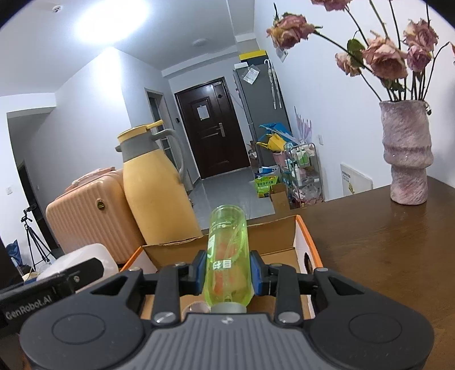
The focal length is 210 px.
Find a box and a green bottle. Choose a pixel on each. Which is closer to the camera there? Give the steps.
Box: at (283, 240), depth: about 38.0 cm
Green bottle: at (228, 288), depth: about 10.9 cm
Depths: 10.9 < 38.0
Closer: green bottle
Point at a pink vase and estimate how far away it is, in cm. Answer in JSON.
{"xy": [408, 188], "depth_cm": 35.0}
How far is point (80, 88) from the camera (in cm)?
220.6
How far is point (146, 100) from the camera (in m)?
2.974
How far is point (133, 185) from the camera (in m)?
0.425
